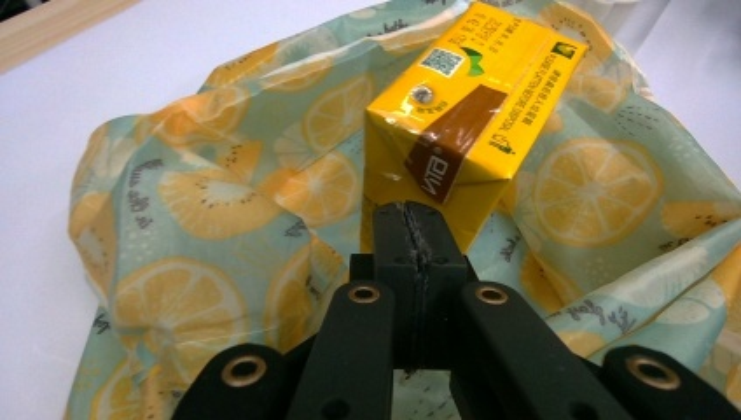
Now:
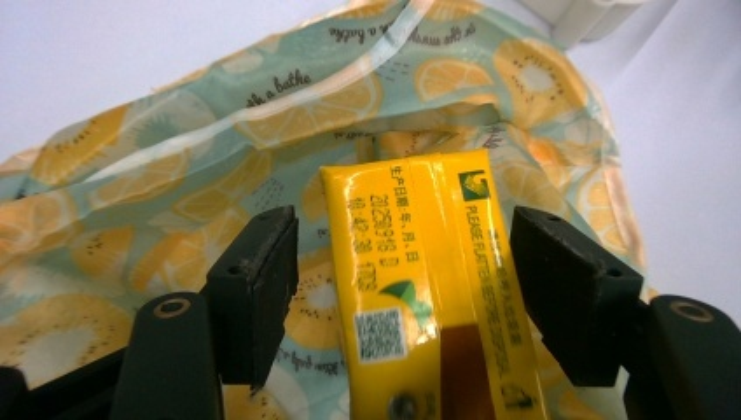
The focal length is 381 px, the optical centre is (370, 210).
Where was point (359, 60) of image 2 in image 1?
[444, 12]
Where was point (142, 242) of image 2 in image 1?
[264, 167]
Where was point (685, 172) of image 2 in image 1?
[705, 126]
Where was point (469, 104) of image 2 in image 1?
hidden
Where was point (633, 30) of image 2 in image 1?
[628, 40]
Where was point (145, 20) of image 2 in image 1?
[254, 42]
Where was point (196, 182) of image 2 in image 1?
[336, 78]
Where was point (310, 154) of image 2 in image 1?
hidden
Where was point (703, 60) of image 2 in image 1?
[690, 56]
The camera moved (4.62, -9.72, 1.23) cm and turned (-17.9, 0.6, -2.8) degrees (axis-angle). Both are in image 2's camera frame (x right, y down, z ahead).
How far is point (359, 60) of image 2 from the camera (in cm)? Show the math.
In image 1: (444, 12)
Lens distortion: small
Corrected for the turn = (444, 12) rotated by (17.9, -0.6, 2.8) degrees = (474, -170)
Disparity in y = -170 - 60 = -230 px
Pixels from centre = -170 - 210 = -380 px
Depth = (focal length · move down - pixels from centre · move ahead) / disparity = (381 · (-9.72) - (-380) · 1.23) / (-230) = (-3703.32 - (-467.4)) / (-230) = -3235.92 / (-230) = 14.1 cm
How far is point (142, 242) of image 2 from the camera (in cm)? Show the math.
In image 1: (264, 167)
Lens distortion: small
Corrected for the turn = (264, 167) rotated by (17.9, -0.6, 2.8) degrees = (255, 31)
Disparity in y = 31 - 242 = -211 px
Pixels from centre = 31 - 210 = -179 px
Depth = (focal length · move down - pixels from centre · move ahead) / disparity = (381 · (-9.72) - (-179) · 1.23) / (-211) = (-3703.32 - (-220.17)) / (-211) = -3483.15 / (-211) = 16.5 cm
